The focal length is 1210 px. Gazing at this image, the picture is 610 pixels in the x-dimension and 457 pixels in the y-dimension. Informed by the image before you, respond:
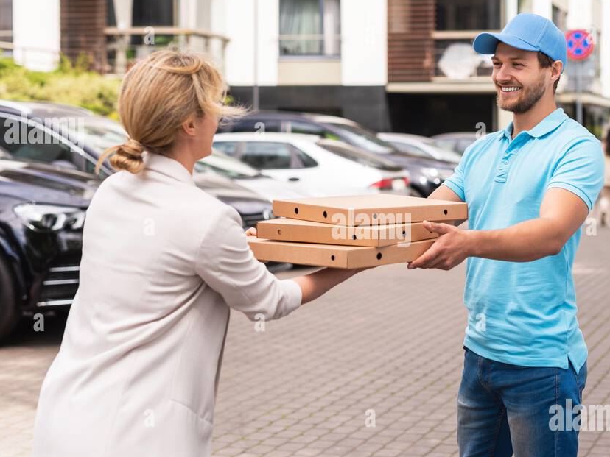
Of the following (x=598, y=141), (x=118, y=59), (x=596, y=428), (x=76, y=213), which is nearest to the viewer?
(x=598, y=141)

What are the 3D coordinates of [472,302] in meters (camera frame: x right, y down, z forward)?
(0.51, 0.22, 3.64)

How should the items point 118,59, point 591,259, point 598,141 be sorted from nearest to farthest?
point 598,141 < point 591,259 < point 118,59

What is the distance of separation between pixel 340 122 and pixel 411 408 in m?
14.7

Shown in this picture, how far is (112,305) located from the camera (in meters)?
2.80

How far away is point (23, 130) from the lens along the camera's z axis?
483 inches

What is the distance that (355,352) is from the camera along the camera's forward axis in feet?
31.5

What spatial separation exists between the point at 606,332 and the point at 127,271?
839 centimetres

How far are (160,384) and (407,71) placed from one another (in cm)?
3329

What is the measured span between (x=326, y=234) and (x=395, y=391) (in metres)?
5.26

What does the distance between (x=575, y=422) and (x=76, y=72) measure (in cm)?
2516

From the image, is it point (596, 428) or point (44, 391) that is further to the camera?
point (596, 428)

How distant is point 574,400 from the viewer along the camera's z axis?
3.52 m

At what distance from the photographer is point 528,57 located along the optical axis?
3.55 m

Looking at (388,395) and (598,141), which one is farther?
(388,395)

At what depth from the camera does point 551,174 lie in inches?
136

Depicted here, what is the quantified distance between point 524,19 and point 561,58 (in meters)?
0.16

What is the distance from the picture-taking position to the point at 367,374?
877cm

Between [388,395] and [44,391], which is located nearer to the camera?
[44,391]

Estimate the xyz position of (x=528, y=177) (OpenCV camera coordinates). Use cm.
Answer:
(65, -15, 348)

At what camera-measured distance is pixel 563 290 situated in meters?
3.53

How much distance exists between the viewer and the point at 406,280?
46.8 feet

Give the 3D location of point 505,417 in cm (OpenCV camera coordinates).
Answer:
(62, 59, 372)
